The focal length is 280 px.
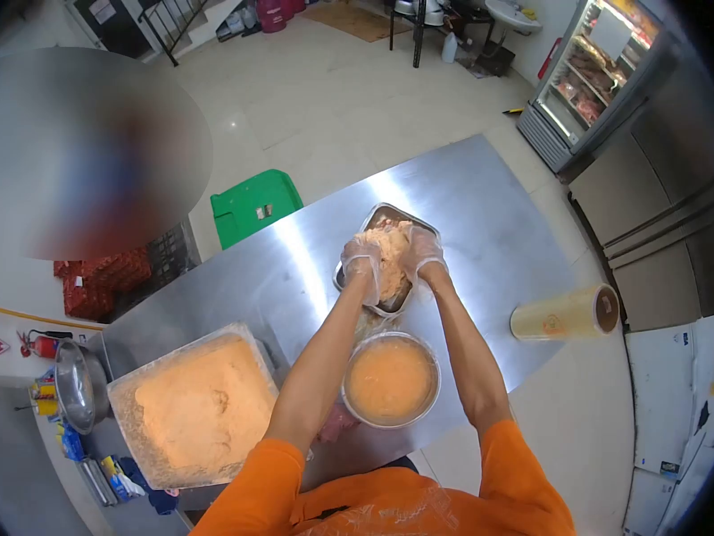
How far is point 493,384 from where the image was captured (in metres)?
0.348

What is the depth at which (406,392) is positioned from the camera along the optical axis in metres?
0.568

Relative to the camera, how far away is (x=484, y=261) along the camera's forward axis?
67.2 centimetres

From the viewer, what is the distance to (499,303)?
64.7 cm

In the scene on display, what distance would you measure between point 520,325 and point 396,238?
1.333 ft

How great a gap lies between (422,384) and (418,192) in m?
0.513

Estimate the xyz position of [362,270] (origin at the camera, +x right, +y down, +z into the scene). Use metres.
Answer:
(0.010, 0.004, 0.489)

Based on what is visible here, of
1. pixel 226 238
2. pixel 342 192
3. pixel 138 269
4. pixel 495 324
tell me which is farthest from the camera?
pixel 138 269

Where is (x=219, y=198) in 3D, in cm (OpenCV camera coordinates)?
(-61.3, -31.6, 109.8)

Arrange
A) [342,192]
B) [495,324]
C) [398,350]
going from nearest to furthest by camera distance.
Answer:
[398,350], [495,324], [342,192]

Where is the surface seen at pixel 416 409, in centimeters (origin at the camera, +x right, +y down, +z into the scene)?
(13.9, 31.6, 55.1)

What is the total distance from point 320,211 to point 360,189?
0.133m

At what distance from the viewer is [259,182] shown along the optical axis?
3.624 feet

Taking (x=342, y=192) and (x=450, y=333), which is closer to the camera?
(x=450, y=333)

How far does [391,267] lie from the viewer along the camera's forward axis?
621 mm

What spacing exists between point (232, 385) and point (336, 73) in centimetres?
251.1

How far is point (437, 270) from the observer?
1.581 feet

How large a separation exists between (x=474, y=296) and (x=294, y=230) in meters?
0.510

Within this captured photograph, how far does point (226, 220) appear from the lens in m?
1.062

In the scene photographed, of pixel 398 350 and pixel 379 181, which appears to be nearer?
pixel 398 350

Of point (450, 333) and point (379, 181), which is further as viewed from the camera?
point (379, 181)

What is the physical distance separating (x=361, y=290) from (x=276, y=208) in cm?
74.1

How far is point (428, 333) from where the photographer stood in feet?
1.872
